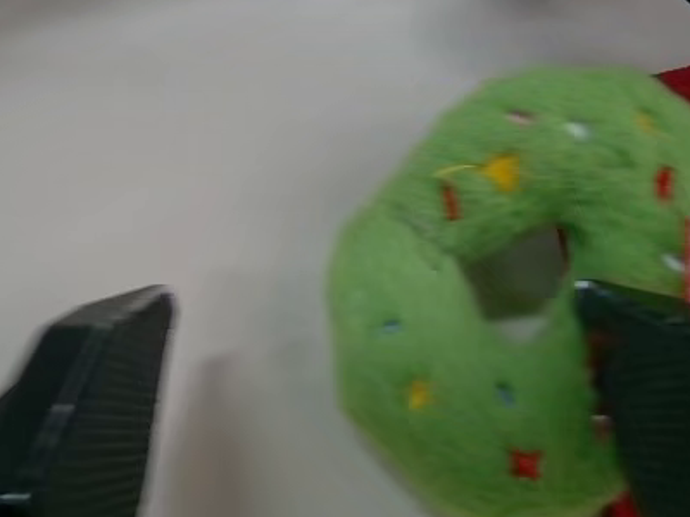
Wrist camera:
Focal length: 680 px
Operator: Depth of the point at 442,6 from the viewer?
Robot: Maybe 15.7 centimeters.
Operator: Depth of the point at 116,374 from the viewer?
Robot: Maybe 7.8 centimeters.
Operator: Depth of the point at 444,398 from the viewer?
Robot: Maybe 9.9 centimeters.
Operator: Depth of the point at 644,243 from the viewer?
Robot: Maybe 10.2 centimeters.
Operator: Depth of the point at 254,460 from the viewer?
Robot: Maybe 10.1 centimeters.
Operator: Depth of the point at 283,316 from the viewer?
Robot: Maybe 11.4 centimeters.
